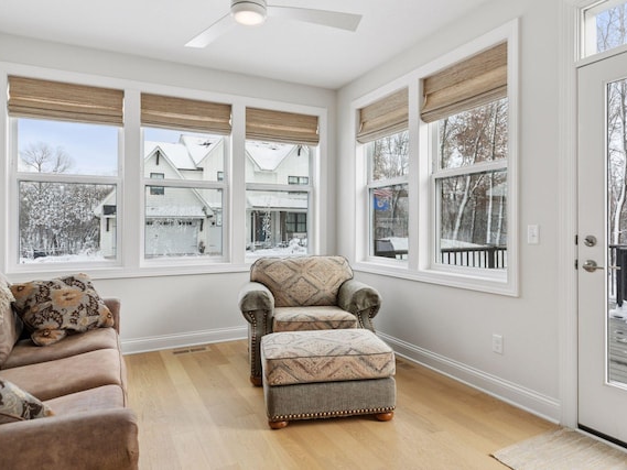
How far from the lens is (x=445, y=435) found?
2216 millimetres

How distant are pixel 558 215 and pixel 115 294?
11.2 feet

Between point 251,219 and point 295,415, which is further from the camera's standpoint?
point 251,219

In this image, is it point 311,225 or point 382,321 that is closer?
point 382,321

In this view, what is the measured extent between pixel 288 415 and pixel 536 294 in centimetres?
164

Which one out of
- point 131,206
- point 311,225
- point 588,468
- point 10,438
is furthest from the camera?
point 311,225

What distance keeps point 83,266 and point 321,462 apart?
8.77 ft

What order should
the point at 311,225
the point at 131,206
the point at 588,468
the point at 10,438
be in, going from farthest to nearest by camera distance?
1. the point at 311,225
2. the point at 131,206
3. the point at 588,468
4. the point at 10,438

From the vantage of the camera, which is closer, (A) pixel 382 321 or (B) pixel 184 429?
(B) pixel 184 429

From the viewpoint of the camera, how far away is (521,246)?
258 cm

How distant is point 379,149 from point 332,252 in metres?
1.25

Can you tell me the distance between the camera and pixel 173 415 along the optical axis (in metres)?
2.43

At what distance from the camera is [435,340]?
3.23 m

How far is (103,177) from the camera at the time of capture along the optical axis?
3.58 m

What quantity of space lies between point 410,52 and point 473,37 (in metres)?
0.67

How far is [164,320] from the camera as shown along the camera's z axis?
12.3ft

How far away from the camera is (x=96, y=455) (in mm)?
1040

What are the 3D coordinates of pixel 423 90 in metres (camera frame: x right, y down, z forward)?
(0.91, -1.19, 3.39)

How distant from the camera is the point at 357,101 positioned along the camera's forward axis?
416 centimetres

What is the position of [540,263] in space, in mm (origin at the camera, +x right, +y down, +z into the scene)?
(1361, 172, 2468)

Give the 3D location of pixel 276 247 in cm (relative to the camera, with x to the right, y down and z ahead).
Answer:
(-40, 13, 437)

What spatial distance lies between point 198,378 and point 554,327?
2.40m

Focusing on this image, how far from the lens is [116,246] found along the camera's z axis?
364 cm
